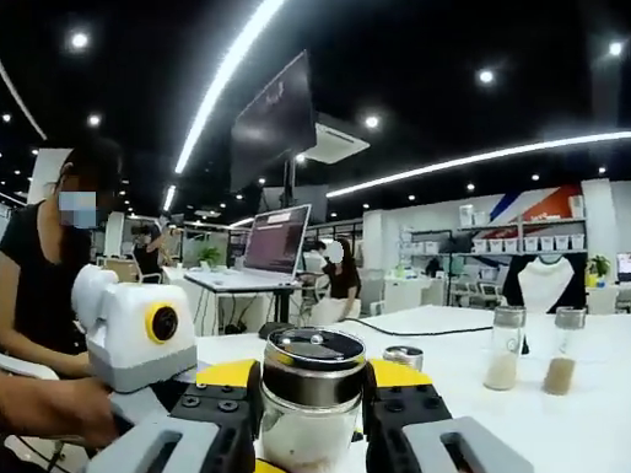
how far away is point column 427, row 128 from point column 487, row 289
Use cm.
276.4cm.

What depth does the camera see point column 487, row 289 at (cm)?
360.2cm.

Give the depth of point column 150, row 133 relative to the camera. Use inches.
128.0in.

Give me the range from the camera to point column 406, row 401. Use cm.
6.7cm.

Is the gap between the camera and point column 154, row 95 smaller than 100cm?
No.

